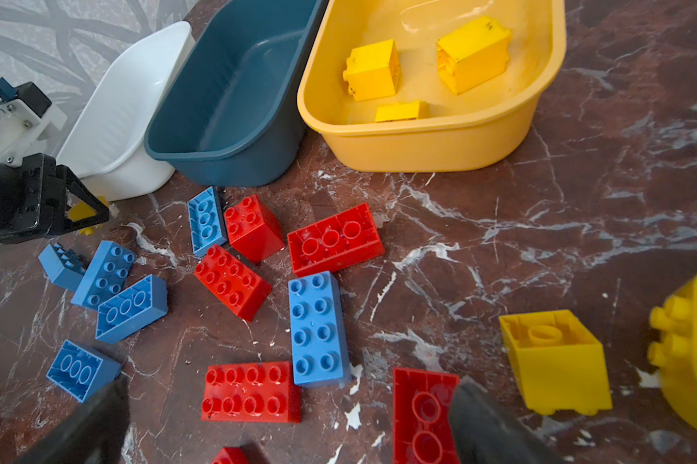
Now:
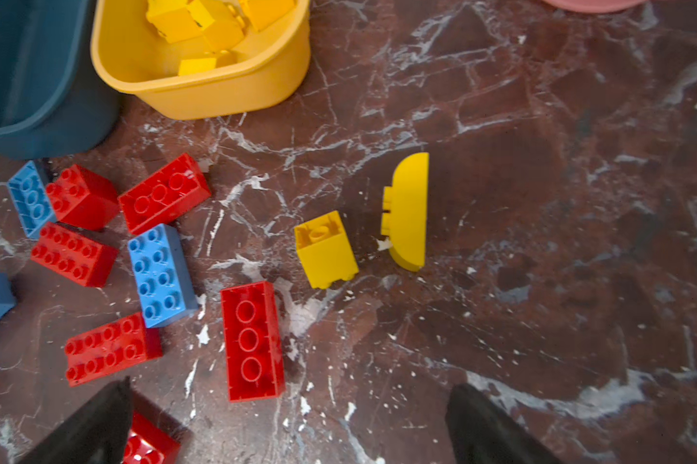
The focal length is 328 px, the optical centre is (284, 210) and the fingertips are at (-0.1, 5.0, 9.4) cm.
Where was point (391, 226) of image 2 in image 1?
[695, 360]
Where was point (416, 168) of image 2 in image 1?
out of view
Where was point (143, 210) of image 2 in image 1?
[311, 253]
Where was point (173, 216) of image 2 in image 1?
[339, 266]
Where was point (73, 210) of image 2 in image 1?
[245, 236]
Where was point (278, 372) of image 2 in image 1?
out of view
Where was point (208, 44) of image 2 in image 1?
[403, 101]
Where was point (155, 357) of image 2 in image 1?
[293, 421]
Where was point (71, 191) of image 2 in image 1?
[247, 218]
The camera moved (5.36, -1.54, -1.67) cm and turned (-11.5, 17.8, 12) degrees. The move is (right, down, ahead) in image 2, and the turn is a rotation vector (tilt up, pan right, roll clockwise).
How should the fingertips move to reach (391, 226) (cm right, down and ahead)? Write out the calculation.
Match in image 1: (695, 360)
Lens distortion: small
With the camera's turn undone = (695, 360) rotated by (11.5, -17.8, -12) degrees = (502, 206)
Parallax in x = 502 − 391 = 111 px
Pixels from centre = 502 − 284 = 218 px
Depth = (focal length × move right − pixels from centre × move ahead) / parallax = (328 × 5.36 − 218 × (-1.67)) / 111 = (1758.08 − (-364.06)) / 111 = 2122.14 / 111 = 19.1 cm
Right of the camera = (x − centre x) × depth / focal length = (391 − 284) × 19.1 / 328 = 6.2 cm
Down from the camera = (y − centre y) × depth / focal length = (226 − 210) × 19.1 / 328 = 0.9 cm
From the fingertips = (right, down, depth) − fingertips = (6.2, 0.9, 19.1) − (-0.1, 5.0, 9.4) = (6.3, -4.1, 9.7) cm
Would the fingertips close on that exact spot? no
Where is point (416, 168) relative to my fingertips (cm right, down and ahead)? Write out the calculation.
Match in image 1: out of view, so can't triangulate
Depth ≈ 19.5 cm
Right of the camera ≈ 7.9 cm
Down from the camera ≈ -2.3 cm
From the fingertips = (right, down, depth) − fingertips = (7.9, -2.3, 19.5) − (-0.1, 5.0, 9.4) = (8.0, -7.3, 10.1) cm
Would the fingertips close on that exact spot? no
